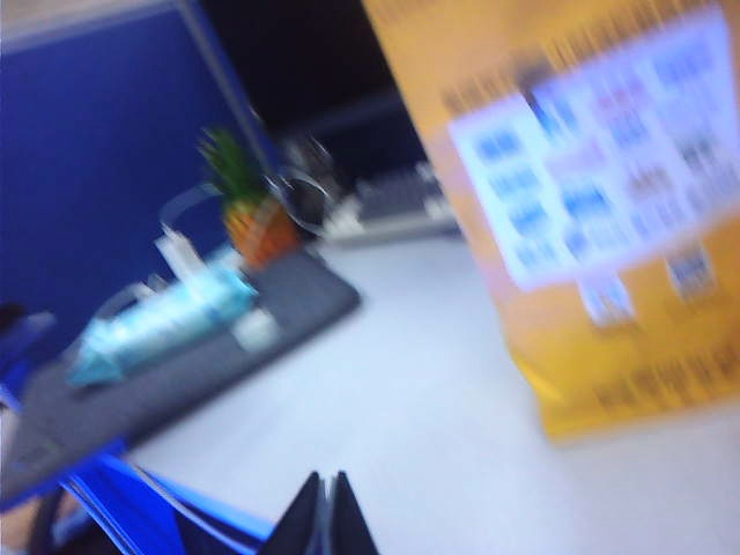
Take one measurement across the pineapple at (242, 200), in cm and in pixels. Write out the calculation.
Actual span ≈ 21.5 cm
Edges: (203, 138), (277, 256)
Apparent span = sqrt((277 - 203)^2 + (256 - 138)^2) = 139 px
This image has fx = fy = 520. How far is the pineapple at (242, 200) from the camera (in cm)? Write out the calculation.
Distance = focal length * actual span / apparent span = 520 * 21.5 / 139 = 80.4 cm
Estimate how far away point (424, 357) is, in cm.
46.0
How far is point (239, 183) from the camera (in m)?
0.804
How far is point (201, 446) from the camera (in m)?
0.481
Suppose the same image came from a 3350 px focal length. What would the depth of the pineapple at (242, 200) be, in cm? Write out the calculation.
Distance = focal length * actual span / apparent span = 3350 * 21.5 / 139 = 518.2 cm
